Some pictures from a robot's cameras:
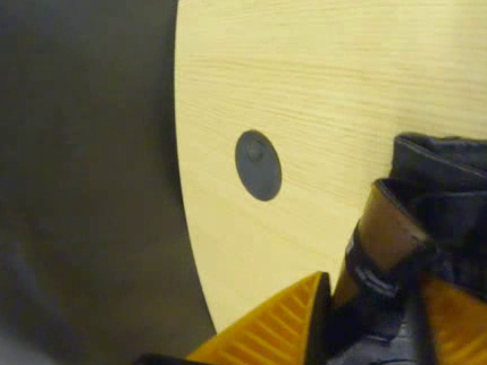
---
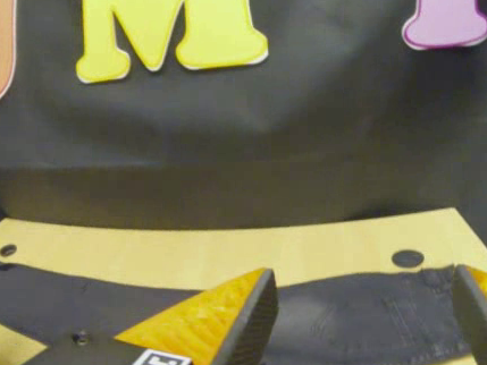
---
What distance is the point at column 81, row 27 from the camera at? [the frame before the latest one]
Depth: 28.8 centimeters.
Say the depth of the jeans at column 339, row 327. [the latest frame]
Around 44.8 centimeters.
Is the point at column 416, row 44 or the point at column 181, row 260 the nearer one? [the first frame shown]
The closer one is the point at column 416, row 44.
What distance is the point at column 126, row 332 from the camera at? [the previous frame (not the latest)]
It's about 40.4 centimeters away.
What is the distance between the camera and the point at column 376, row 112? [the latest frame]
56.1 centimeters from the camera.
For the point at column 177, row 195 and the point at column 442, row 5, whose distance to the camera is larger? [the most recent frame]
Probably the point at column 177, row 195.
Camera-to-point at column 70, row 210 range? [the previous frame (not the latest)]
33.8 centimeters from the camera.
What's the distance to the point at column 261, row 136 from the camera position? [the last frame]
It's roughly 60.4 centimeters from the lens.
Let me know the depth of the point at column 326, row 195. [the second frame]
Approximately 66.3 centimeters.
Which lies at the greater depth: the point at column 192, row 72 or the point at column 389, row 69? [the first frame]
Probably the point at column 192, row 72.
